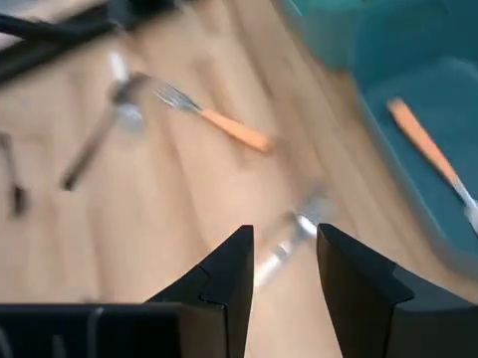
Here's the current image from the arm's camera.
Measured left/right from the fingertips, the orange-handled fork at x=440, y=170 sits 18.4 cm to the right.
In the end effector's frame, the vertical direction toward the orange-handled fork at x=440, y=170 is down.
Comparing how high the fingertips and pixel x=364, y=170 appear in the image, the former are lower.
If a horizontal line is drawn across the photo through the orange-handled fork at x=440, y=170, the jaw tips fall below it.
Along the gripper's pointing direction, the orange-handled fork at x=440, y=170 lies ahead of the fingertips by 22.9 cm.
